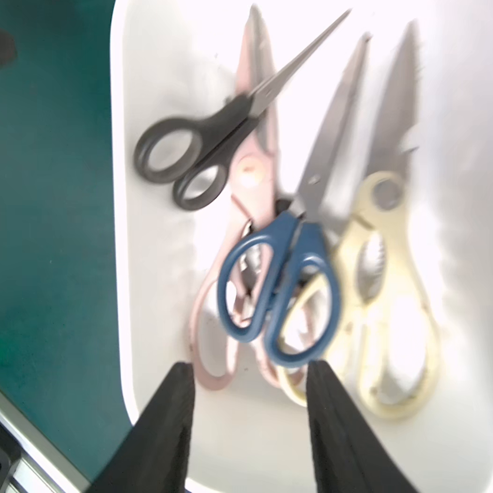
Is the blue scissors @ (x=293, y=236) on the gripper's right or left side? -> Right.
Is the overlying yellow scissors @ (x=377, y=222) right of the gripper or left of it? -> For the overlying yellow scissors @ (x=377, y=222), it's right.
What is the lateral distance, with direction, from the gripper tips to the large black scissors @ (x=218, y=132)? -> Just about 1.0 cm to the left.
vertical offset of the large black scissors @ (x=218, y=132) from the tool axis in the gripper frame? -> 4.6 cm up in the tool frame.
